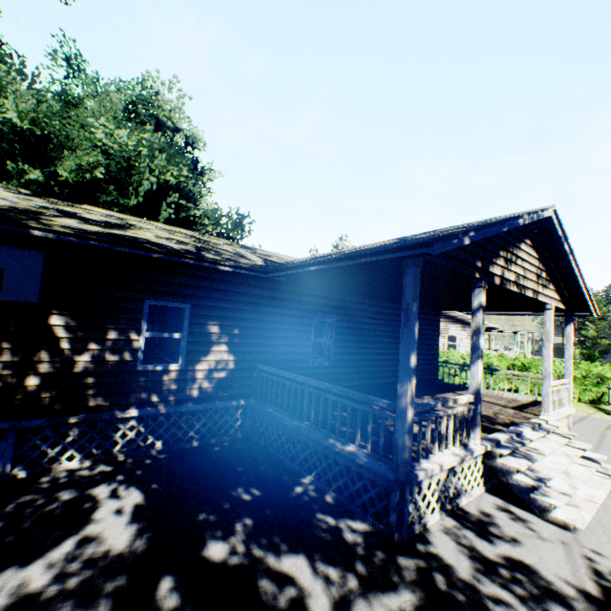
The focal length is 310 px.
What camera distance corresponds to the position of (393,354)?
12.7 m

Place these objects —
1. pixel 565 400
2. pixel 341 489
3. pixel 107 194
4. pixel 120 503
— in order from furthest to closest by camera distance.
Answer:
pixel 107 194, pixel 565 400, pixel 341 489, pixel 120 503

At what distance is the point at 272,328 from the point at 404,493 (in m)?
5.51

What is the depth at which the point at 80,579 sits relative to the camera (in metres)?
3.67

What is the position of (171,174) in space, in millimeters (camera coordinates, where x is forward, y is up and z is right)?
(25484, 10950, -11189)

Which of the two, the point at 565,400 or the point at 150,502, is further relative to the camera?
the point at 565,400

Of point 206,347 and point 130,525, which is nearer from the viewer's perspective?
point 130,525

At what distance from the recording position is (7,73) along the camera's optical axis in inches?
914

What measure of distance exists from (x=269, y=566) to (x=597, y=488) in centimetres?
738

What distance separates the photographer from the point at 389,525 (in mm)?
4770

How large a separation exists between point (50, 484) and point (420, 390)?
11504mm

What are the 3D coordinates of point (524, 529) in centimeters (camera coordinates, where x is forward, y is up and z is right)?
(533, -390, 382)

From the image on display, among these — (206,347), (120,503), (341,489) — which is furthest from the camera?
(206,347)

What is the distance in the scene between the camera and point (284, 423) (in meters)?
7.00

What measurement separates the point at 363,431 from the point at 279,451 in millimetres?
2387

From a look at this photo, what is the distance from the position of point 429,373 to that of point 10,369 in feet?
47.3

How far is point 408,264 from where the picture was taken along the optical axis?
498cm

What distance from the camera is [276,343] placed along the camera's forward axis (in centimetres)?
919

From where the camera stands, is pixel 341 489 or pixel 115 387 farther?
pixel 115 387

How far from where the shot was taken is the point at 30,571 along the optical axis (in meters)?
3.72

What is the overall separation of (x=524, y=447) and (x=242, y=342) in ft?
24.3

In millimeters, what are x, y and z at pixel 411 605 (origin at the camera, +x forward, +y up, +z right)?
(3656, -3593, 1274)

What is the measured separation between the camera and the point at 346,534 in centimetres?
485
